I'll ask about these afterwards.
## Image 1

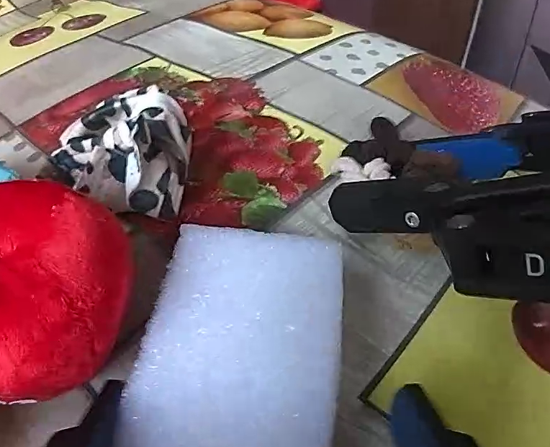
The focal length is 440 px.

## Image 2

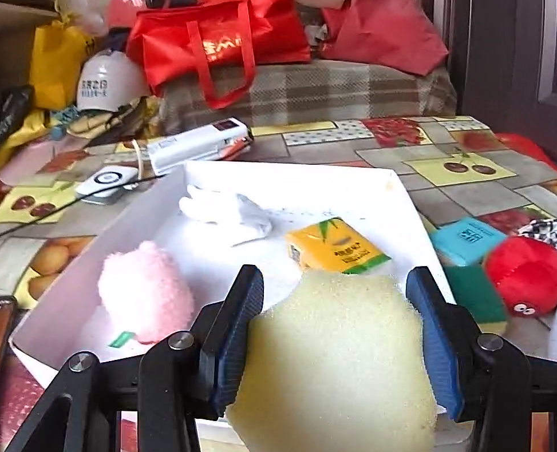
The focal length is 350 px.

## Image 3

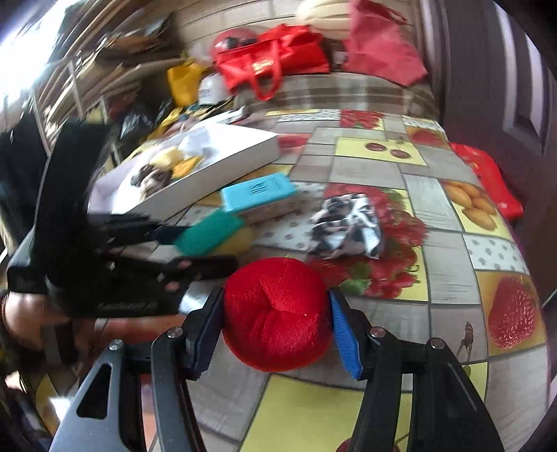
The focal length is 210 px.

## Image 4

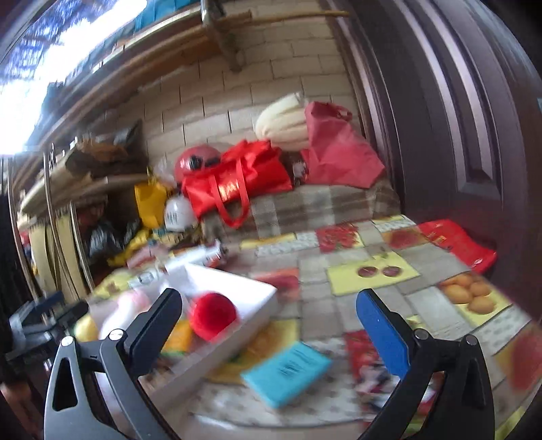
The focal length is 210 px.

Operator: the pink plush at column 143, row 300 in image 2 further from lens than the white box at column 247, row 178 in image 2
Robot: no
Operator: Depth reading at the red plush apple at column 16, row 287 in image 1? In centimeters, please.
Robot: 9.3 centimetres
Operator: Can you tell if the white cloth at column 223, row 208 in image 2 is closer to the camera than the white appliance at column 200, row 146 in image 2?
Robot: yes
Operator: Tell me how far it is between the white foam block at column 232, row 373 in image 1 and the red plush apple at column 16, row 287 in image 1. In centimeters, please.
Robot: 5.8 centimetres
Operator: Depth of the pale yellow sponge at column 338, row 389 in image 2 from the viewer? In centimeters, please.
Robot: 8.8 centimetres
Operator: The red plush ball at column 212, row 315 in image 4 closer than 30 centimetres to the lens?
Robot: yes
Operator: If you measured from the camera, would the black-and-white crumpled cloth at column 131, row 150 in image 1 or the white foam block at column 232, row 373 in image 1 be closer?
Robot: the white foam block
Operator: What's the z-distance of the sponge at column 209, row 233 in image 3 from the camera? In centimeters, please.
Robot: 17.5 centimetres
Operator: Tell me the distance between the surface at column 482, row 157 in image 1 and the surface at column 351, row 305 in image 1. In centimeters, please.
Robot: 8.3 centimetres
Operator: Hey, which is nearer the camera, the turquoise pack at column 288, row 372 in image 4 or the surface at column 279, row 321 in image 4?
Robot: the turquoise pack at column 288, row 372 in image 4
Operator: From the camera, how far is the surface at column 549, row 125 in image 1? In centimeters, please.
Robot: 14.7 centimetres
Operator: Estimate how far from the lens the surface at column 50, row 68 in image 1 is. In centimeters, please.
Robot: 27.3 centimetres
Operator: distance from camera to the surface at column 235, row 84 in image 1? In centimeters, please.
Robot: 25.3 centimetres
